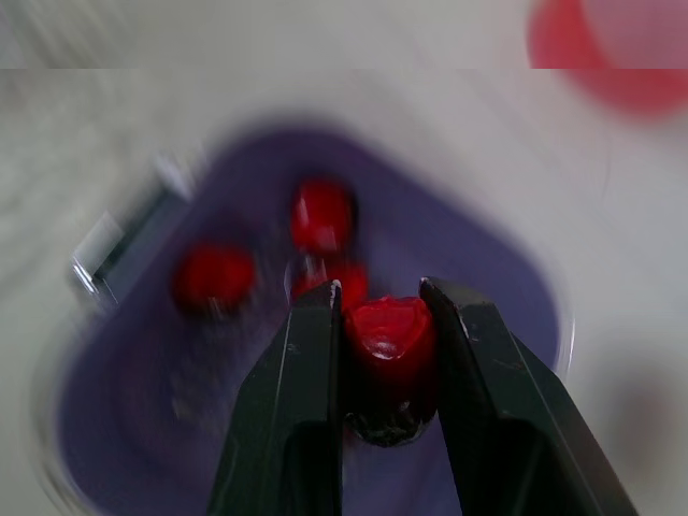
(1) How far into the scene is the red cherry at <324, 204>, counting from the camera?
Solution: 8in
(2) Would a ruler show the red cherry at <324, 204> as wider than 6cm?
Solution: no
